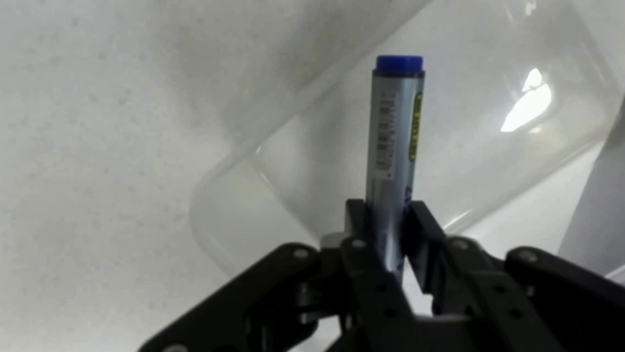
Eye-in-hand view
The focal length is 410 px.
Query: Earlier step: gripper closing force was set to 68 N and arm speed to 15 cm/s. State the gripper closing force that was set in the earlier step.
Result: 68 N
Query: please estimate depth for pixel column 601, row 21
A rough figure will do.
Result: 18 cm
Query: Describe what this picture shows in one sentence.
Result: A black robotic gripper holds a silver marker with a blue end above a clear plastic container on a pale speckled surface.
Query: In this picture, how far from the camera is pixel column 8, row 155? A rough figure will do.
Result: 22 cm
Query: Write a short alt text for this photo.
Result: A black gripper holds a blue-ended silver marker over a clear plastic container.
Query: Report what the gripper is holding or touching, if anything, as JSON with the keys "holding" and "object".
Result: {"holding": true, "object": "silver marker with a blue end"}
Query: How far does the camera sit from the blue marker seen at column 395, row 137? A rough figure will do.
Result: 15 cm
